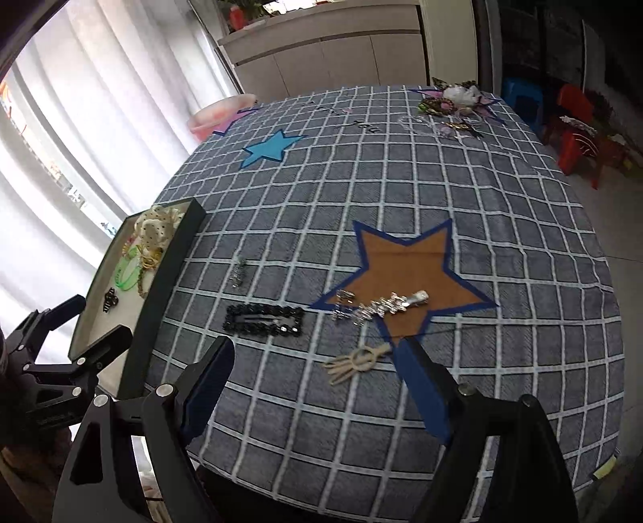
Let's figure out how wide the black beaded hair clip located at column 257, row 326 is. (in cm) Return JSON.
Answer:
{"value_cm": 2.8}
